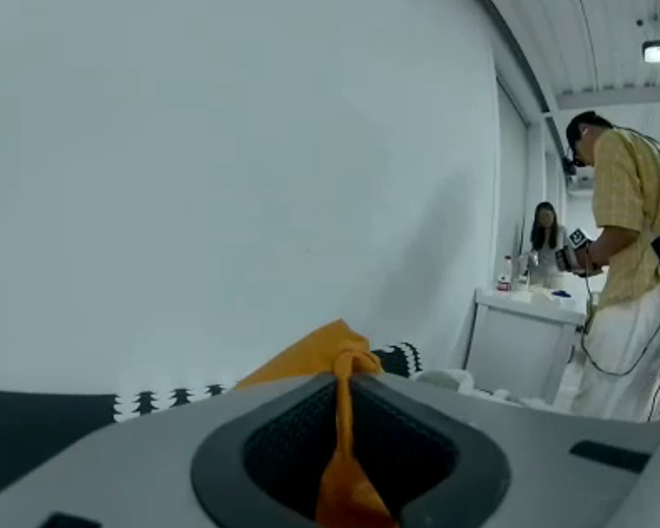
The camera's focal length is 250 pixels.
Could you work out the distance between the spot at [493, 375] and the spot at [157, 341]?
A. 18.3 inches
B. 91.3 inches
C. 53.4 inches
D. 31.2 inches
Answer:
C. 53.4 inches
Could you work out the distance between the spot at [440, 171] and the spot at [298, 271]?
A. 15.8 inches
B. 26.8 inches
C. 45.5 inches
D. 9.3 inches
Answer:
B. 26.8 inches
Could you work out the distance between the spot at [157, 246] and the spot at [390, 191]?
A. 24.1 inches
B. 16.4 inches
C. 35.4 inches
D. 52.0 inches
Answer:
A. 24.1 inches
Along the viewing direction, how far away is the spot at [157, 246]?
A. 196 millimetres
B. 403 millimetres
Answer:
B. 403 millimetres
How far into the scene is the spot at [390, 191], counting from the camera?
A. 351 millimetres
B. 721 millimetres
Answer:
B. 721 millimetres
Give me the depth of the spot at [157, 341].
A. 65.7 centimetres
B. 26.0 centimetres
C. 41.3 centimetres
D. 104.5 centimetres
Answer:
C. 41.3 centimetres
